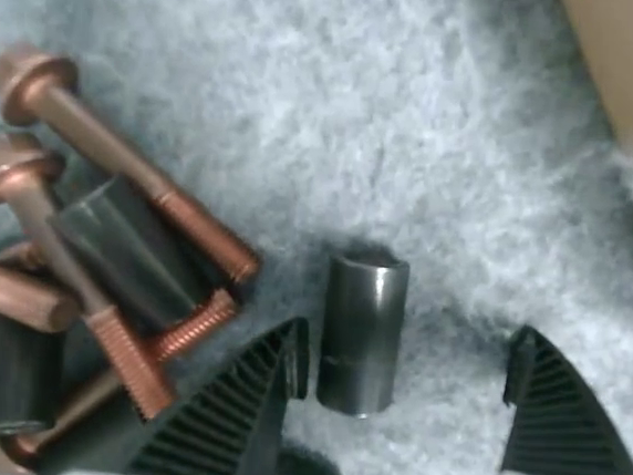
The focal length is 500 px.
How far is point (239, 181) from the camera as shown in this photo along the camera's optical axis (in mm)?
125

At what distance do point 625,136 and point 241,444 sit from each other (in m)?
0.098

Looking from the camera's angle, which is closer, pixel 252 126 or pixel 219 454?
pixel 219 454

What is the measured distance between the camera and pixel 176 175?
0.128m

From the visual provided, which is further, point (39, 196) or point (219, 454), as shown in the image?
point (39, 196)

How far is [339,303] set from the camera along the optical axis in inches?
4.36

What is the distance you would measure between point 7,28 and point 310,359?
11.4 cm

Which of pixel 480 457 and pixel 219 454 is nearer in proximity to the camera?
pixel 219 454

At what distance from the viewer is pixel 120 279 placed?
0.357ft

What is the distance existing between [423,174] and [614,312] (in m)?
0.055

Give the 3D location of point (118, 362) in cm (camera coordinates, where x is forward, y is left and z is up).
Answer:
(11.3, 4.4, -2.8)

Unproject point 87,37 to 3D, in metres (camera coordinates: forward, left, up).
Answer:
(0.128, 0.057, 0.050)

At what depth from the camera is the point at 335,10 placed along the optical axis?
116 millimetres

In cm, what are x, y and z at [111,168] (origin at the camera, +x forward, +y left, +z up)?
(11.5, 4.6, 1.5)

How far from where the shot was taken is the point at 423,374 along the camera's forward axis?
0.402ft

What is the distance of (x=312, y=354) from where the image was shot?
0.413ft

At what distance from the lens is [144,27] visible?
12.5 centimetres

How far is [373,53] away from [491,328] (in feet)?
0.232

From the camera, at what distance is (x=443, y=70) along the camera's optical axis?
114 mm

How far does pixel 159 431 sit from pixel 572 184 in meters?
0.099

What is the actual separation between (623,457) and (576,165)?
0.062 metres
